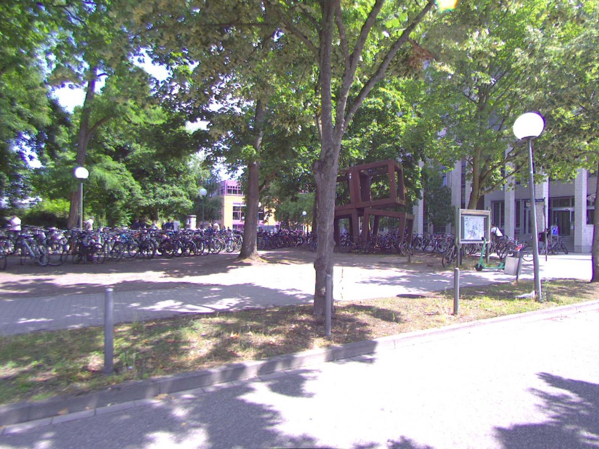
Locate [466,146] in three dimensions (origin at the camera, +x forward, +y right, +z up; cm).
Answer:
(1447, 657, 294)

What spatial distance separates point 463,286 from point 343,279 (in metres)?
2.91

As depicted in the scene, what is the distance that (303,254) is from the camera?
16.6 meters

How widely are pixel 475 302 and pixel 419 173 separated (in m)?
18.2

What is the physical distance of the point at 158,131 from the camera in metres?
11.4

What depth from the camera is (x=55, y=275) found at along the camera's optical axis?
887cm

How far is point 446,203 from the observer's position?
36700mm

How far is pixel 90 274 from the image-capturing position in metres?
9.11

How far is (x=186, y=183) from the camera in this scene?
37.1m

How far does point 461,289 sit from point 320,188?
468 centimetres

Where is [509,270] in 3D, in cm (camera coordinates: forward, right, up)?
(991, 569, -121)

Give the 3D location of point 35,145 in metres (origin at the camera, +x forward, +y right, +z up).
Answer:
(26.08, -18.55, 5.34)

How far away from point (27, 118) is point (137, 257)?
16.8 metres

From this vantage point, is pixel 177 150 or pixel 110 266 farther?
pixel 177 150

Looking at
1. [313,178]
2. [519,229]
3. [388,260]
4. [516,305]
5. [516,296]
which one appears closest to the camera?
[313,178]

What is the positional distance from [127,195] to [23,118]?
1424cm

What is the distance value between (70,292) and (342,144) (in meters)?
9.40

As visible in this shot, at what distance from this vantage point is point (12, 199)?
27.7 metres

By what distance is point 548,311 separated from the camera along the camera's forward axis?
275 inches

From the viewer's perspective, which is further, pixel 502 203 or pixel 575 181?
pixel 502 203

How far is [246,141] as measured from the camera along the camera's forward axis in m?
11.3

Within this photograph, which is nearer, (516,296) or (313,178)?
(313,178)

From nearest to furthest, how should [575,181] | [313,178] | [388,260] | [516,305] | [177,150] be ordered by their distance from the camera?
1. [313,178]
2. [516,305]
3. [177,150]
4. [388,260]
5. [575,181]
